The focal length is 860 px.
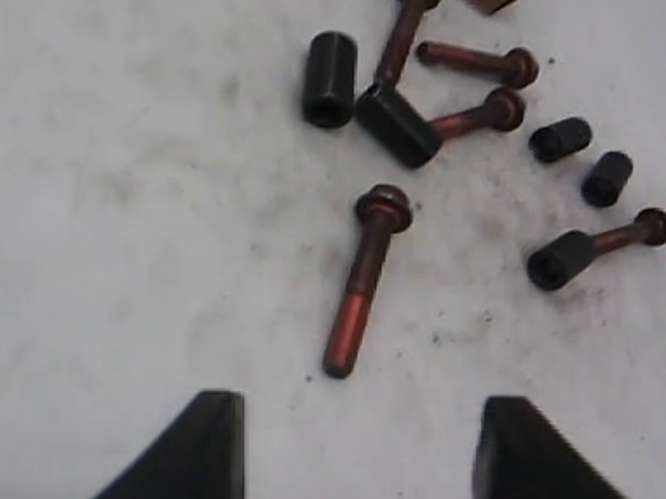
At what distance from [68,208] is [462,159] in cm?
18.5

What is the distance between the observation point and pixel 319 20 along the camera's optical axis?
0.332m

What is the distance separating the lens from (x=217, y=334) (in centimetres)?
23.7

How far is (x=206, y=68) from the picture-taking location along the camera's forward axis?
0.278 m

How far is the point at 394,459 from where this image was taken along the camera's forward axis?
261 millimetres

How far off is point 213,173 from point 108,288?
0.183ft

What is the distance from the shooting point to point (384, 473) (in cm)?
25.7

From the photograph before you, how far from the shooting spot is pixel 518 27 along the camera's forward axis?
45.1cm

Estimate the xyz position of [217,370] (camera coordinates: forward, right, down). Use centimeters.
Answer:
(23.2, -3.1, 3.2)

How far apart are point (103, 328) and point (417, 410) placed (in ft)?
0.359

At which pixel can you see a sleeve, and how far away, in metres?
(398, 124), 0.317 metres

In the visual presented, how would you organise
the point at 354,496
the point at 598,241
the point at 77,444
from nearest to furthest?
the point at 77,444
the point at 354,496
the point at 598,241

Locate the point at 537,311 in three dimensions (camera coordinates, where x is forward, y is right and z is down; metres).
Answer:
(0.349, 0.083, 0.025)

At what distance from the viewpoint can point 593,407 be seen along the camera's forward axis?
0.347 meters

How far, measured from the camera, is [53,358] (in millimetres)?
203

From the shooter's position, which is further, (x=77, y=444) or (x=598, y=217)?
(x=598, y=217)

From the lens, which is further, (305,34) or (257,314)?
(305,34)
